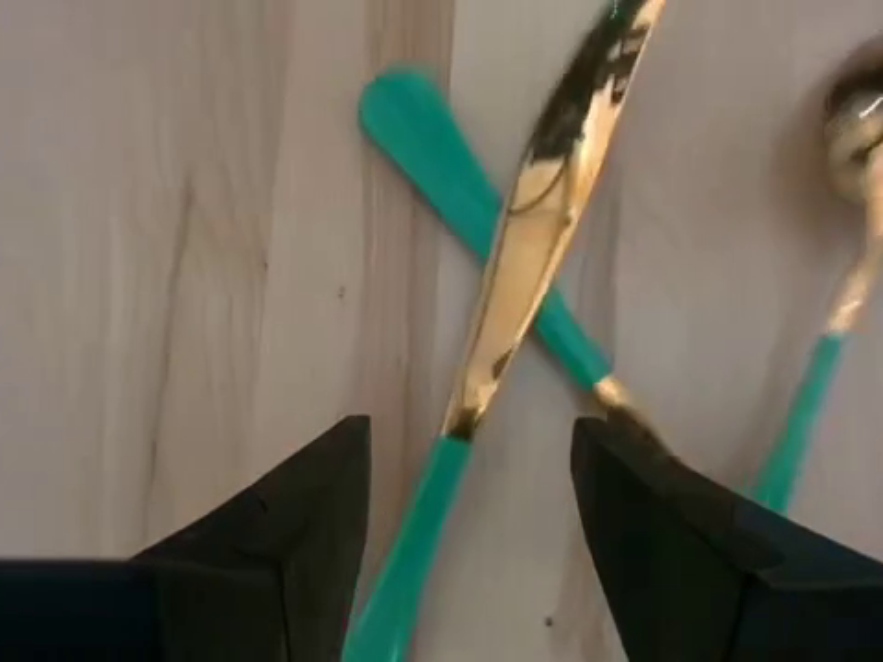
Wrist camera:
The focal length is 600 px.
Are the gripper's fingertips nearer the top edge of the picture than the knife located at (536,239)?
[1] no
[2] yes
[1] no
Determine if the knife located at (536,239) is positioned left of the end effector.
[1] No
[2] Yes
[1] No
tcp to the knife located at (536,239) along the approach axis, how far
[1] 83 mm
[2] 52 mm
[2] 52 mm
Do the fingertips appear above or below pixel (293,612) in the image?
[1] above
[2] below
[1] above
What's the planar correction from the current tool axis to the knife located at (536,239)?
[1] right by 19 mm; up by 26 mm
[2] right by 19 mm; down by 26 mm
[1] right by 19 mm; up by 26 mm
